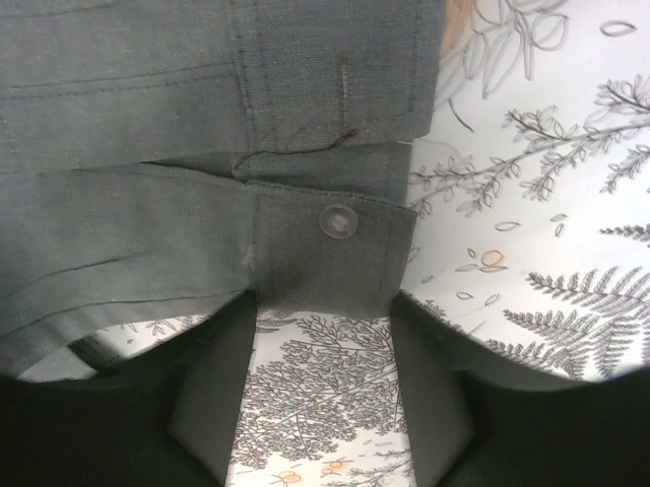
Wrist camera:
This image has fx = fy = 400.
What's the camera depth reading for point 507,226 in meters? 0.138 metres
I'd like the distance from the camera to point 547,325. Use meters. 0.169 metres
What's the depth to point 70,109 in meters? 0.110 metres
camera to point 428,398 distance pls
Use meters. 0.089 metres
Give me the direct distance from point 244,57 to point 517,280. Use meters. 0.124 metres
distance from point 547,325 to point 507,226 in meters? 0.060 metres
How far does point 244,57 lie from the point of view of this shot in meters? 0.103 metres
Distance from camera: which is greater, point 517,280 or point 412,345? point 517,280
